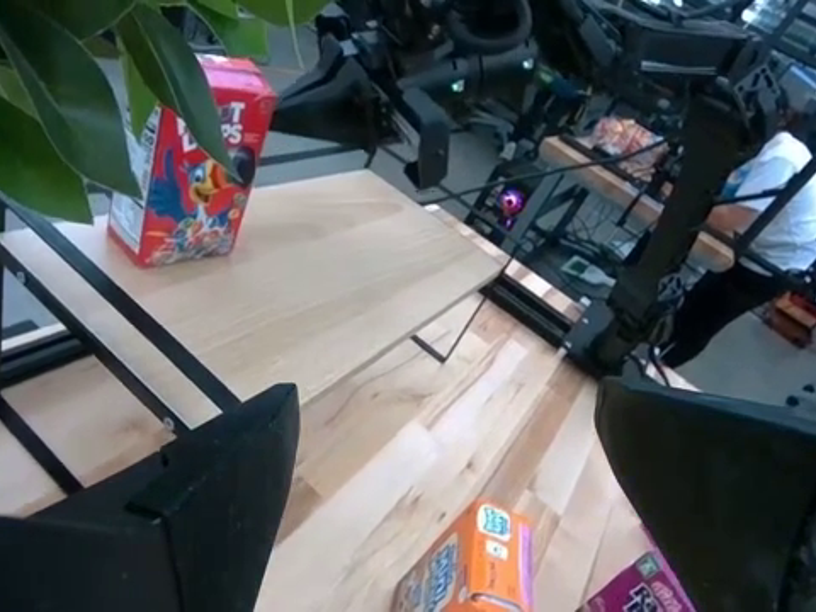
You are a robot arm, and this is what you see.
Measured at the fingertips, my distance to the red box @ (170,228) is 28.9cm.
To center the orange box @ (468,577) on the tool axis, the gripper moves 3.0cm right and 19.2cm down.
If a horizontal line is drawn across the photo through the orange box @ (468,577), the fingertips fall above it.
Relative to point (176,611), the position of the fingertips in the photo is higher.
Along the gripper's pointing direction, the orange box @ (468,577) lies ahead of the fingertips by 14.4cm.
